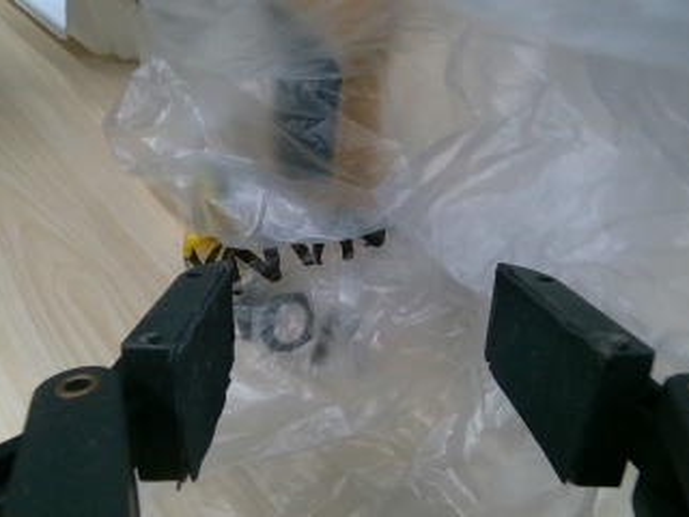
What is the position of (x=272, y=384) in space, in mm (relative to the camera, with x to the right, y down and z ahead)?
(-29, 51, 187)

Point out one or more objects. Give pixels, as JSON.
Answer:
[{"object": "bag", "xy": [528, 171]}]

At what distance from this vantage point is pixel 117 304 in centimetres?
20.7

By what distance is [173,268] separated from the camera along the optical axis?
0.22 m

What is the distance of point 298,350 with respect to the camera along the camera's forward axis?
0.20m

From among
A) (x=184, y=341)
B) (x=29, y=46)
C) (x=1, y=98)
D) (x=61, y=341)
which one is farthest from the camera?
(x=29, y=46)

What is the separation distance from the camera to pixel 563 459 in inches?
3.10

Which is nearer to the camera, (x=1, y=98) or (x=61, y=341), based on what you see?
(x=61, y=341)

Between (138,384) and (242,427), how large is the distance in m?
0.12

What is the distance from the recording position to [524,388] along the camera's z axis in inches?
3.57

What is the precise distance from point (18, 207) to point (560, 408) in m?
0.27

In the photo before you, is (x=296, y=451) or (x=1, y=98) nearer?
(x=296, y=451)

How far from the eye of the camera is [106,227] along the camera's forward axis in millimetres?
236

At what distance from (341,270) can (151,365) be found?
0.16 metres

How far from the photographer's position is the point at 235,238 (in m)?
0.20

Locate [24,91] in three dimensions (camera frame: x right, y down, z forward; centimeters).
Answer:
(-21.8, -11.4, 30.3)

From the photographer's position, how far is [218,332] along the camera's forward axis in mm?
88

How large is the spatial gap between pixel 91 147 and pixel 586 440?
0.29 metres
